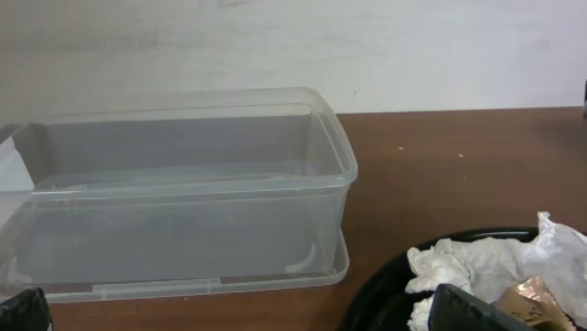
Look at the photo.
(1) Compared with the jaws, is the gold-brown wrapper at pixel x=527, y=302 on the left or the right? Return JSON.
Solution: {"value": "right"}
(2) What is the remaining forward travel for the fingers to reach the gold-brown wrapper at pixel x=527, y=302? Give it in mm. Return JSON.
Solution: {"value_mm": 122}
